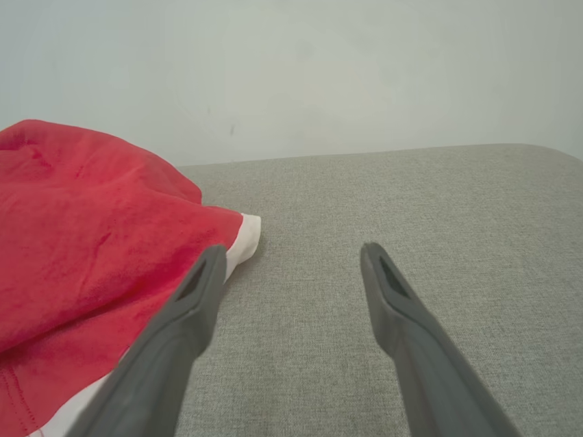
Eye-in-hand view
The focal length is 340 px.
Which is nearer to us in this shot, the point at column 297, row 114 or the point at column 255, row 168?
the point at column 255, row 168
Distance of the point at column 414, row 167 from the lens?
38.6 centimetres
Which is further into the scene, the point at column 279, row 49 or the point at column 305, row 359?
the point at column 279, row 49
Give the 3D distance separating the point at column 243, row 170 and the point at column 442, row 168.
23.3 centimetres
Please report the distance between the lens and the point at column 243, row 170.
42.0 centimetres
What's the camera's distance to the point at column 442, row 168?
37.5 centimetres
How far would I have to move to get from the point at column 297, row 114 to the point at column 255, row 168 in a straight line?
20.8 centimetres
